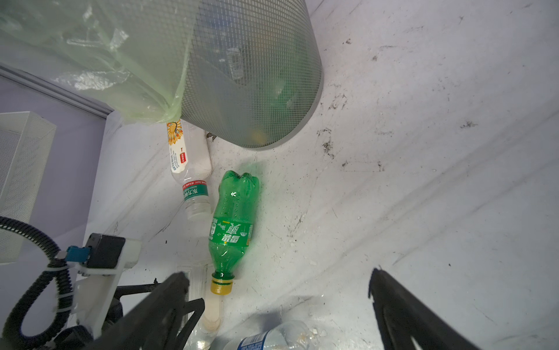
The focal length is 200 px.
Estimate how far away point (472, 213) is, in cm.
20.1
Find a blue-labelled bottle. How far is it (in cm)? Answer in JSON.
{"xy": [262, 337], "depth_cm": 23.0}
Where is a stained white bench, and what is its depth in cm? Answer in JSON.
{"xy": [424, 152], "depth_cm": 23.4}
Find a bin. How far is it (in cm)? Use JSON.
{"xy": [251, 76], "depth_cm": 20.6}
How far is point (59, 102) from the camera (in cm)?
64.5
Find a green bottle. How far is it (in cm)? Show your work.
Pixel: (233, 220)
Edges: (210, 229), (251, 237)
Apparent size = √((251 − 210)² + (237 − 229)²) = 42 px
Actual size ≈ 5.8 cm
Depth = focal length × actual size / apparent size = 200 × 5.8 / 42 = 27.6 cm
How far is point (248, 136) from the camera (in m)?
0.292
